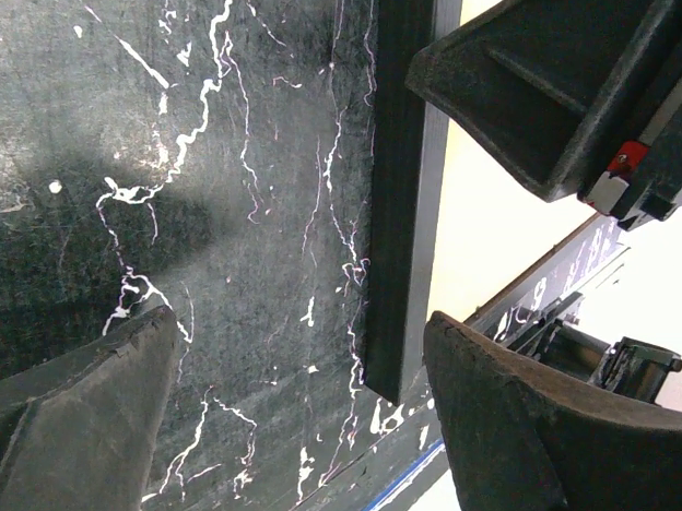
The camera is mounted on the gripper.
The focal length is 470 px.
Prompt: What's the distance to pixel <128, 474> from the camera position? No need to be exact.
Response: About 11 centimeters

Prompt: Is the separation between pixel <330, 118> and the camera under 24 centimeters? Reply YES or NO.
Response: YES

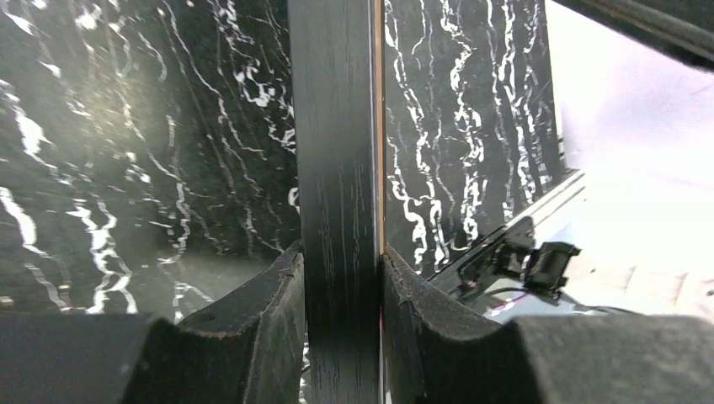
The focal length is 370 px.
Prompt: What's the distance to pixel <167, 174> from the camera position? No need to be exact.
Response: About 34 centimeters

Prompt: Is the separation between pixel <180, 306> and the camera under 80 centimeters? Reply YES or NO.
Response: YES

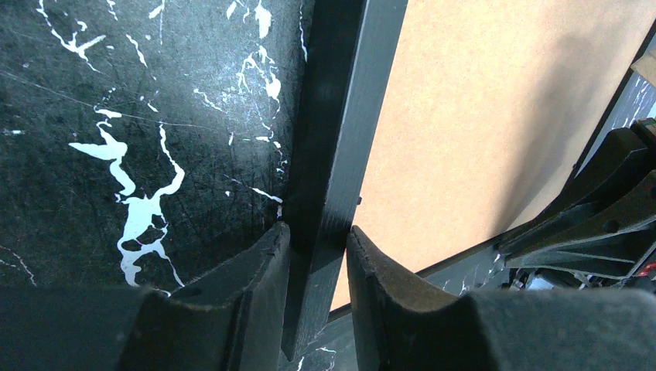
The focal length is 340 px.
Prompt: What's the distance to pixel <53, 328> from the camera position? No need to be exact.
Response: About 3 centimeters

Prompt: Is the separation between pixel <384, 158> and the camera under 38 centimeters? Reply YES or NO.
Response: YES

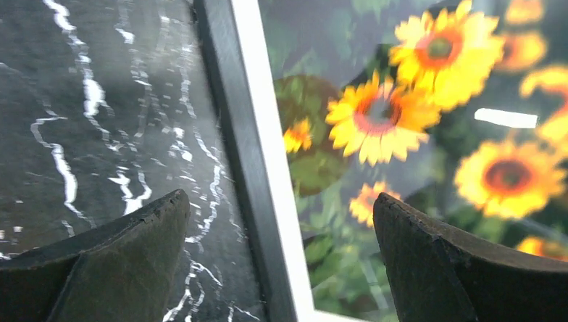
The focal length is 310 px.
Prompt: What's the distance to pixel <230, 116> from the camera position? No need to be exact.
Response: About 28 centimeters

Prompt: Is the separation between pixel <53, 177> and the camera under 11 centimeters? Reply YES or NO.
Response: NO

